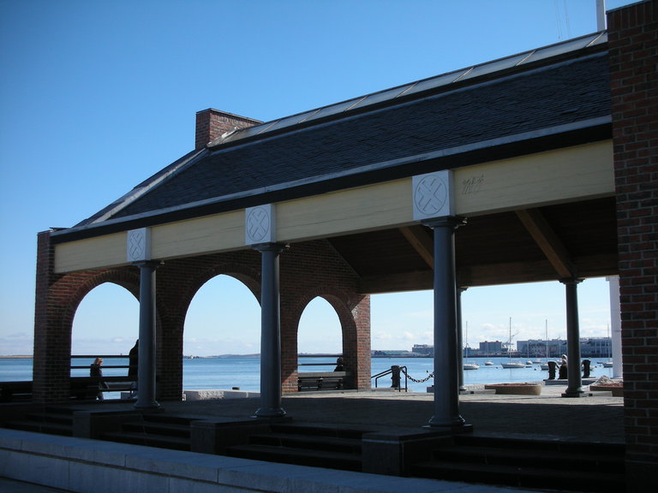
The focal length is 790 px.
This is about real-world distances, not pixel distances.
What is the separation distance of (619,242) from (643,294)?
570 mm

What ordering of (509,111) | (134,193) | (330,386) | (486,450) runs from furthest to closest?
(330,386) → (134,193) → (509,111) → (486,450)

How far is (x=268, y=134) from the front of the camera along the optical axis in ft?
59.4

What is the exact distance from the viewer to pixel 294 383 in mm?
19844

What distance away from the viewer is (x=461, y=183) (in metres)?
10.1

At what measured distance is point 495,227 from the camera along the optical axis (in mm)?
16984

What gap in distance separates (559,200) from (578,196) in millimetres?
288

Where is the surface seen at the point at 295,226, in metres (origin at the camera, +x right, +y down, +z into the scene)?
(-0.52, -0.31, 12.16)

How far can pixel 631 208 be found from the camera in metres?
7.84

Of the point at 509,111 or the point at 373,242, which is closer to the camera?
the point at 509,111

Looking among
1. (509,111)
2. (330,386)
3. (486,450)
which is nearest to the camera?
(486,450)

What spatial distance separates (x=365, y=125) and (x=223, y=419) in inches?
265

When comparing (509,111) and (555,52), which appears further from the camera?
(555,52)

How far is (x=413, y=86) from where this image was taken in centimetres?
1652

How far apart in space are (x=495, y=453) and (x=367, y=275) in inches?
495

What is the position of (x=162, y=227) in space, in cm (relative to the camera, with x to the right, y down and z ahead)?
(-306, -35, 1448)

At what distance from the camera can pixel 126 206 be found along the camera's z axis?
1683 cm

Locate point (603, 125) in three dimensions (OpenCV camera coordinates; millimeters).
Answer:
(2970, -1311, 8539)

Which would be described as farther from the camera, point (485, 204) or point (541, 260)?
point (541, 260)

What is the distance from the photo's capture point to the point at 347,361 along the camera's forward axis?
69.8 ft

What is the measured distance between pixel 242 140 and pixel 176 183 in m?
2.25

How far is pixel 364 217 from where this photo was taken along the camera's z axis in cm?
1117

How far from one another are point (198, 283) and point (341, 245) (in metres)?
4.03
